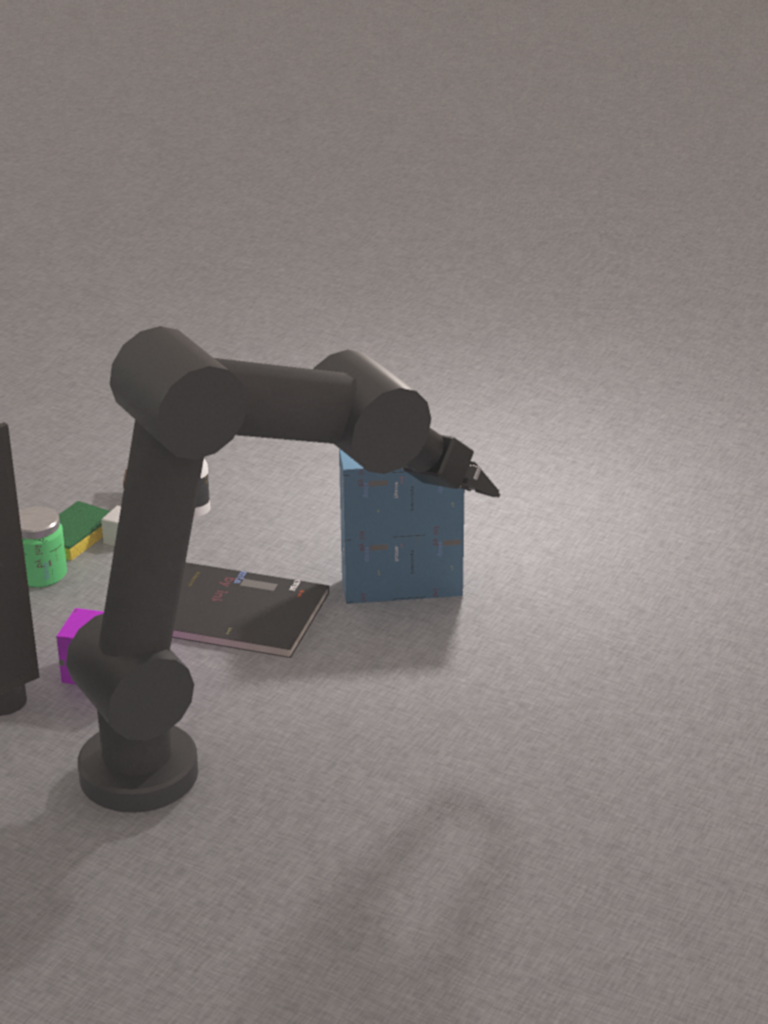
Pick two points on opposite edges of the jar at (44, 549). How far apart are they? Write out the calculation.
Real size ≈ 10.9 cm
Opposite edges: (39, 507), (49, 585)
Size in the image = sqrt((49 - 39)^2 + (585 - 507)^2) = 79 px
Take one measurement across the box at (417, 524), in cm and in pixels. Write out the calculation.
Real size ≈ 16.4 cm
Opposite edges: (341, 526), (463, 523)
Size in the image = sqrt((463 - 341)^2 + (526 - 523)^2) = 122 px
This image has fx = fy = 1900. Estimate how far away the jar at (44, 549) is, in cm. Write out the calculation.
Depth = focal length * real size / size in the image = 1900 * 10.9 / 79 = 262.2 cm
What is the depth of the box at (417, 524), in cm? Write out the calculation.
Depth = focal length * real size / size in the image = 1900 * 16.4 / 122 = 255.4 cm
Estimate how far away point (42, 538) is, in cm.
260.5
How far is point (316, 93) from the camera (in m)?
4.450
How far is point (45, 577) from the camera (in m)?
2.631
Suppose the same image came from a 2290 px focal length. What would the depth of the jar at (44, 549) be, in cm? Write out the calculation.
Depth = focal length * real size / size in the image = 2290 * 10.9 / 79 = 316.0 cm
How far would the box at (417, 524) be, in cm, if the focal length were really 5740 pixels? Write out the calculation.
Depth = focal length * real size / size in the image = 5740 * 16.4 / 122 = 771.6 cm
